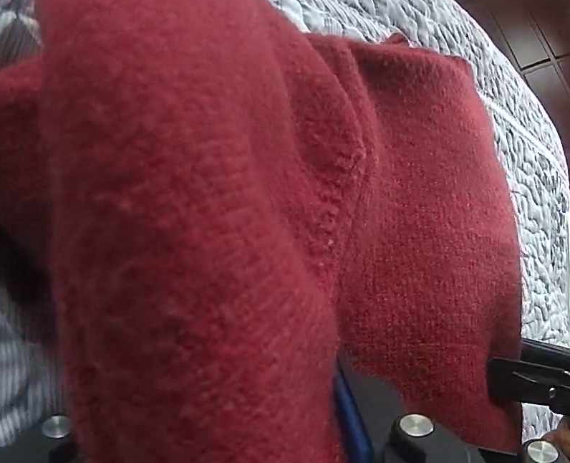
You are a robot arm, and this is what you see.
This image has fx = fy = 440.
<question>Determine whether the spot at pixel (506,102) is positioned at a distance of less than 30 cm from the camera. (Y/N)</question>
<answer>N.</answer>
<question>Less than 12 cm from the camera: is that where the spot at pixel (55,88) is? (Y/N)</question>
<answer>Y.</answer>
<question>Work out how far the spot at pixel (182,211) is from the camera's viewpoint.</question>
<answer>6.7 cm.</answer>
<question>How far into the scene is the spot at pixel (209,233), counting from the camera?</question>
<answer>7.0 cm.</answer>
